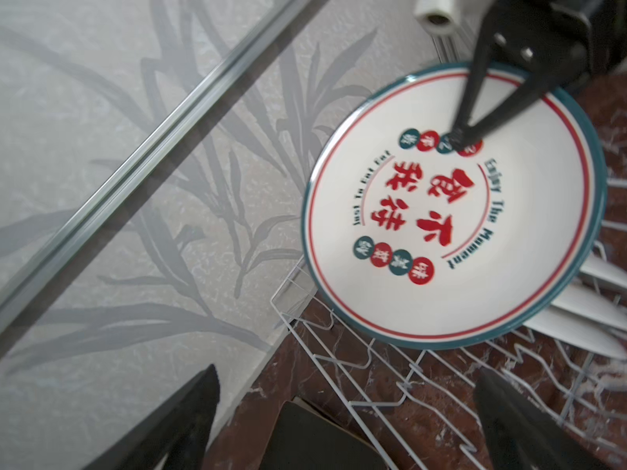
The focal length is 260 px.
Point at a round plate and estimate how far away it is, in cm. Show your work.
Pixel: (448, 240)
Endpoints: (312, 174), (591, 245)
Span in pixels = √((591 − 312)² + (245 − 174)²) = 288 px
True span ≈ 19.4 cm
Depth = focal length × true span ÷ span in pixels = 260 × 19.4 ÷ 288 = 17.5 cm
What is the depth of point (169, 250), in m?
0.45
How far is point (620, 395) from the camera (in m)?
0.26
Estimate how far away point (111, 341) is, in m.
0.43
